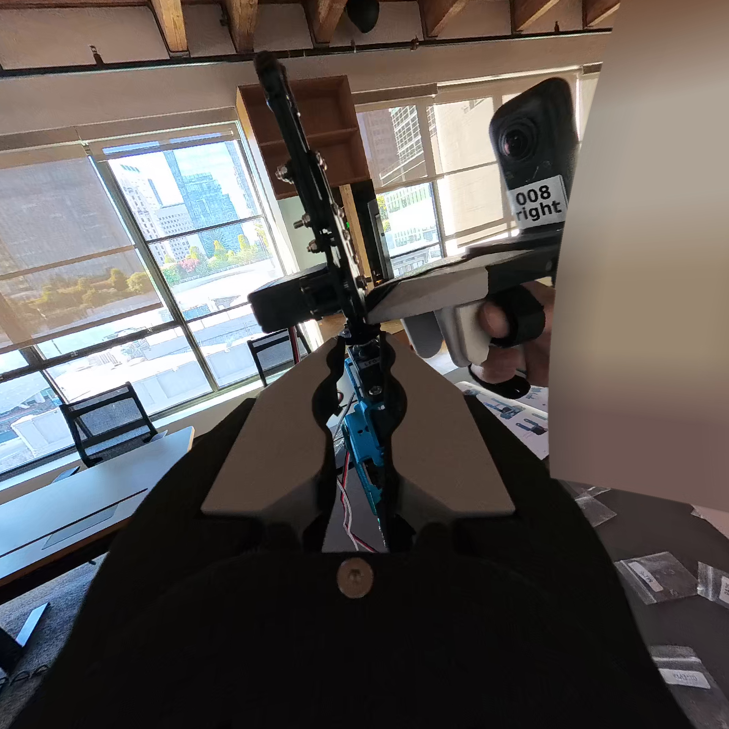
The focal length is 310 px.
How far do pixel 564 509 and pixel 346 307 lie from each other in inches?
3.85

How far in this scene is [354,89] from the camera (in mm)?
2981

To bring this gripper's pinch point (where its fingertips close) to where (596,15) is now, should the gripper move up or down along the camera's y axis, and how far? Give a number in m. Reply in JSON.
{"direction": "up", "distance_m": 4.220}

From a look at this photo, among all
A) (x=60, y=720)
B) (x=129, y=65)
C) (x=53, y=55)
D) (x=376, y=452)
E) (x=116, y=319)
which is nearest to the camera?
(x=60, y=720)

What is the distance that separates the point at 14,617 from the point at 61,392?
1.838 metres

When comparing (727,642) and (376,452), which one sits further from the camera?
(727,642)

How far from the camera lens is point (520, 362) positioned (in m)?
0.214

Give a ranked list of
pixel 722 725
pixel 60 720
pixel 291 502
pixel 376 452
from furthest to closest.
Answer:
pixel 722 725 → pixel 376 452 → pixel 291 502 → pixel 60 720

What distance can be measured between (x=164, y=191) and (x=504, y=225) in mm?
4270

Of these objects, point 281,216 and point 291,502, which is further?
point 281,216

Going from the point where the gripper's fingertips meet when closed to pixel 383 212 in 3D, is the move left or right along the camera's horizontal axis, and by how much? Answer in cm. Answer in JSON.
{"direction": "right", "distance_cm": 22.8}

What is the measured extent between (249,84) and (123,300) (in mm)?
2238

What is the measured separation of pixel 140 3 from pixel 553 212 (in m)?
3.763

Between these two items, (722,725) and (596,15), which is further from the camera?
(596,15)

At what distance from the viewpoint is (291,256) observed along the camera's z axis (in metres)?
2.904

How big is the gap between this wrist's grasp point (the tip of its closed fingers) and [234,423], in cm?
8.2

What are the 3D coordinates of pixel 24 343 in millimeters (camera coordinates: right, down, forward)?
(-2985, -185, 2682)

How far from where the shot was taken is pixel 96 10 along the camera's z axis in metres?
2.188

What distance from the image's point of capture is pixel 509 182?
0.691 feet

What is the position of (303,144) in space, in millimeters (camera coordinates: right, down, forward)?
(-23, -84, 117)

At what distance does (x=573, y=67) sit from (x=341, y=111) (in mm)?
3383

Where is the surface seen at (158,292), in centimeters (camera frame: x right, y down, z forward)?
(-202.9, -71.1, 300.7)

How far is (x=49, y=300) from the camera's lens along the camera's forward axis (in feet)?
8.837

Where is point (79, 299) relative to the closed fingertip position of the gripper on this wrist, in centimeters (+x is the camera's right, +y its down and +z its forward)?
(-258.3, -58.0, 262.4)

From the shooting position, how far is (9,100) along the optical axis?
213.1 cm

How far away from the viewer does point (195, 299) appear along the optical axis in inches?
124.66

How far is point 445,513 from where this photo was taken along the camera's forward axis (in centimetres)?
6.4
